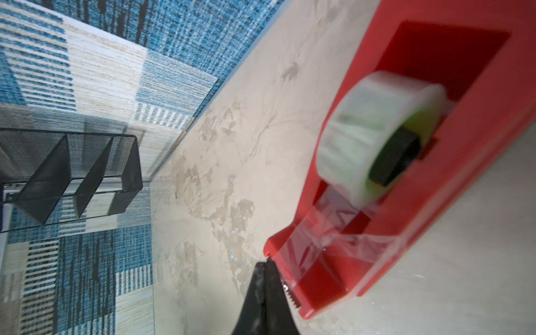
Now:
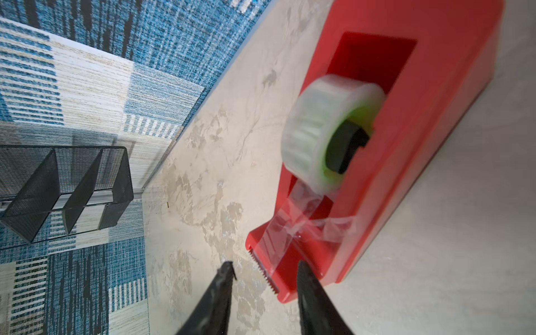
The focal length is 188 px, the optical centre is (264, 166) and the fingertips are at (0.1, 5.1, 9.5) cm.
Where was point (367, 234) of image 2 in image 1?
[402, 252]
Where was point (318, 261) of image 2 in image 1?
[344, 277]
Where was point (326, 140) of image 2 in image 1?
[377, 149]
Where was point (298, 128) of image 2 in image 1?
[343, 132]
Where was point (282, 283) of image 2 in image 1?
[306, 298]
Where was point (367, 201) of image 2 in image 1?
[416, 220]
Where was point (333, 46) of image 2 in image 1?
[386, 37]
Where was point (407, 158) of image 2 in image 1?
[467, 173]
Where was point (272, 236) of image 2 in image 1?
[296, 247]
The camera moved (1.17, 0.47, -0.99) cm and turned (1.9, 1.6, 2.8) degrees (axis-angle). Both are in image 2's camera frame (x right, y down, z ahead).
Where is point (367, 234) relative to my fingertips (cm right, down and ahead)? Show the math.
Match in image 1: (402, 252)
Lens distortion: small
Without the rotation = (402, 252) rotated by (-1.9, -1.6, -2.8) degrees = (400, 251)
Parallax in x = 400 - 367 = 33 px
Pixels from centre = 400 - 264 = 136 px
Depth = (focal length * move right - pixels from centre * move ahead) / parallax = (188 * 1.17 - 136 * (-0.99)) / 33 = (219.96 - (-134.64)) / 33 = 354.6 / 33 = 10.7 cm
Right of the camera ~ 5.8 cm
Down from the camera ~ 3.7 cm
Offset = (right, down, depth) - fingertips = (5.8, 3.7, 10.7) - (0.1, 5.1, 9.5) = (5.7, -1.4, 1.2) cm
Between the fingers? no
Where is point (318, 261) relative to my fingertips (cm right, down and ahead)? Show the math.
Match in image 1: (344, 277)
Lens distortion: small
Without the rotation = (344, 277) rotated by (-1.9, -1.6, -2.8) degrees = (345, 280)
Parallax in x = 345 - 318 = 27 px
Pixels from centre = 345 - 264 = 81 px
Depth = (focal length * move right - pixels from centre * move ahead) / parallax = (188 * 1.17 - 81 * (-0.99)) / 27 = (219.96 - (-80.19)) / 27 = 300.15 / 27 = 11.1 cm
Right of the camera ~ 3.2 cm
Down from the camera ~ 5.3 cm
Offset = (right, down, depth) - fingertips = (3.2, 5.3, 11.1) - (0.1, 5.1, 9.5) = (3.1, 0.2, 1.6) cm
Between the fingers? maybe
